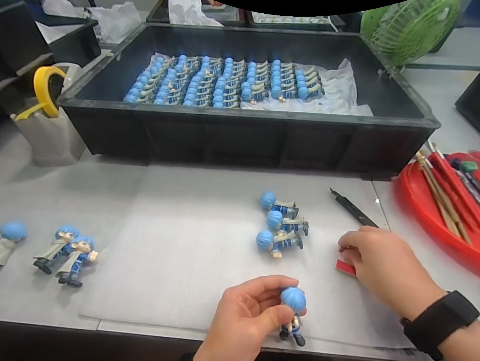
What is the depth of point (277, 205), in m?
0.35
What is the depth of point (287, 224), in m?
0.33
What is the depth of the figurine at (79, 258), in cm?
30.6
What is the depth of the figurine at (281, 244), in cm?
32.5
